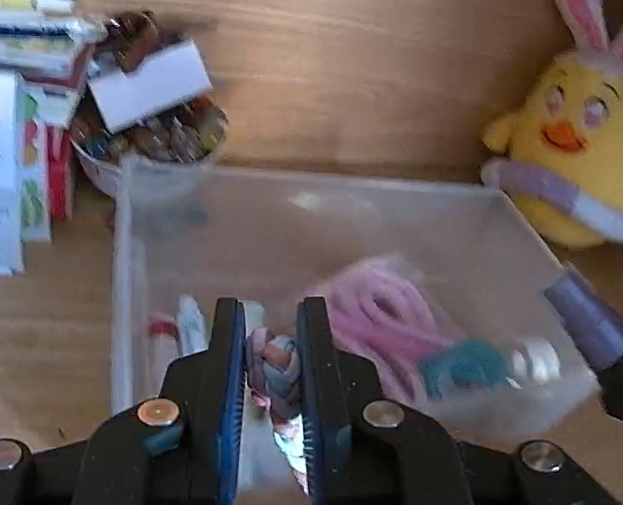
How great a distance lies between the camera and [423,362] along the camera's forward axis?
10.54 inches

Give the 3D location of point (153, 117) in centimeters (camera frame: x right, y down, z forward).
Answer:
(-10.3, -8.8, 31.8)

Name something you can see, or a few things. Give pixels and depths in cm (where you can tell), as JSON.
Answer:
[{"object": "yellow plush chick", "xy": [589, 139], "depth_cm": 37.9}, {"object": "bin", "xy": [141, 231]}]

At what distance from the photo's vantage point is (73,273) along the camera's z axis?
0.945ft

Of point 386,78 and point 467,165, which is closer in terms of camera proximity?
point 386,78

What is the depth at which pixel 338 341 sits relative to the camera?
27.3 centimetres

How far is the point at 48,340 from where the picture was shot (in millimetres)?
249

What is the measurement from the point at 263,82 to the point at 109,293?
0.686 ft

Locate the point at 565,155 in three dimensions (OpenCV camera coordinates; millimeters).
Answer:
(217, -76, 394)

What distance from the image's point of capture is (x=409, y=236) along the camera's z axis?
1.138 ft

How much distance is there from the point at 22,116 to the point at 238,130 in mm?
213

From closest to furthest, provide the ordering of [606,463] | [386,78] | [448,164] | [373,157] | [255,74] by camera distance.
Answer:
[606,463]
[255,74]
[386,78]
[373,157]
[448,164]

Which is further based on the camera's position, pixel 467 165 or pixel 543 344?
pixel 467 165

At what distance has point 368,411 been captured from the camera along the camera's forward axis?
0.082 m

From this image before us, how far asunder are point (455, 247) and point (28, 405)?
297 mm

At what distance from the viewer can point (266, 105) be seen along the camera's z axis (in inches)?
16.02

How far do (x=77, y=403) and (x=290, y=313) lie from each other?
0.132 metres

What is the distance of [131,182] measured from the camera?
245 millimetres
